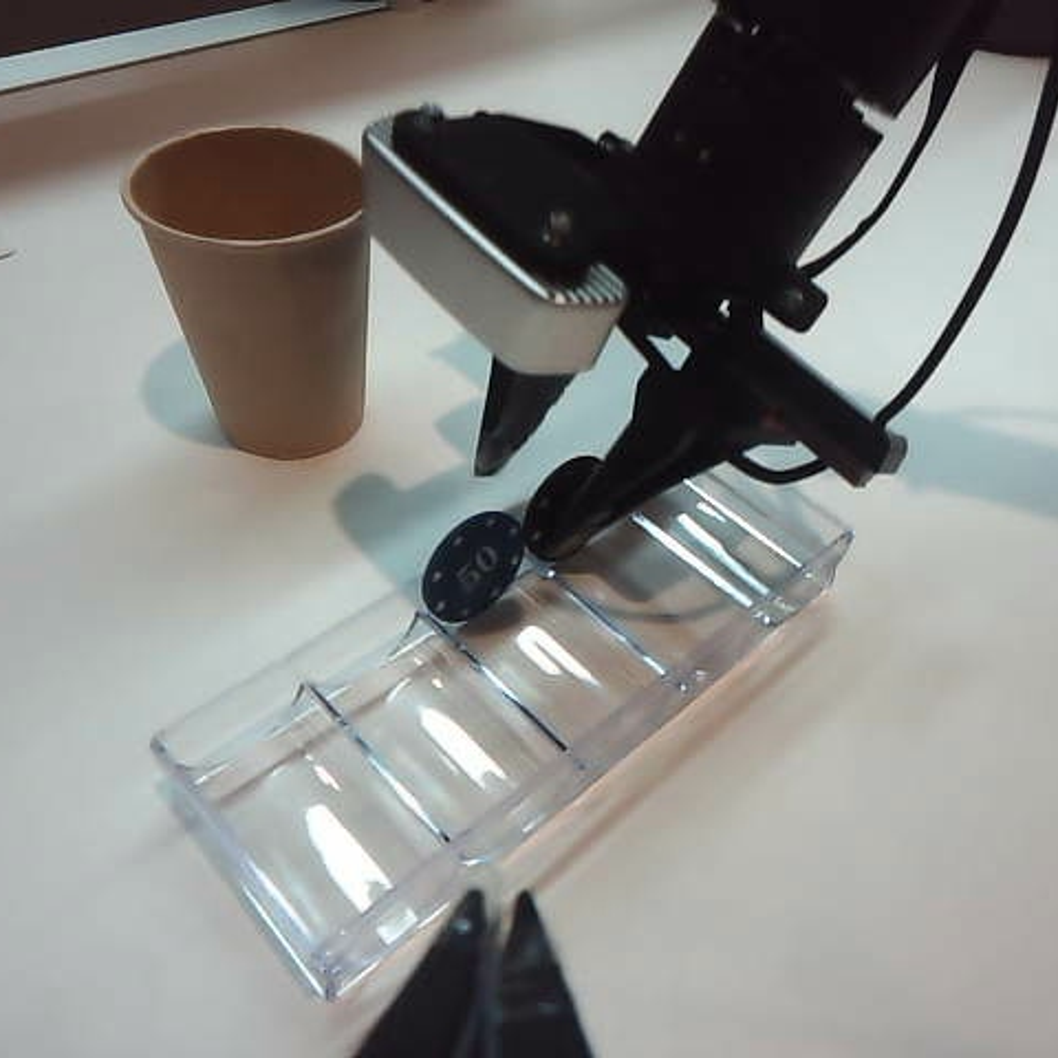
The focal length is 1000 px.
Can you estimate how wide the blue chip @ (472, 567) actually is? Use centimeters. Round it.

Around 4 centimeters.

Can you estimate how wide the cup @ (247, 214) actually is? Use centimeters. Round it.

Around 6 centimeters.

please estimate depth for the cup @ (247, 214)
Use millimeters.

Around 347 millimeters.

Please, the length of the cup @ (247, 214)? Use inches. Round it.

Around 4 inches.

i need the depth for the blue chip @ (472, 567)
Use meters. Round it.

Around 0.30 meters.

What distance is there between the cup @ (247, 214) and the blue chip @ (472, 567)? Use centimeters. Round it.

Around 15 centimeters.

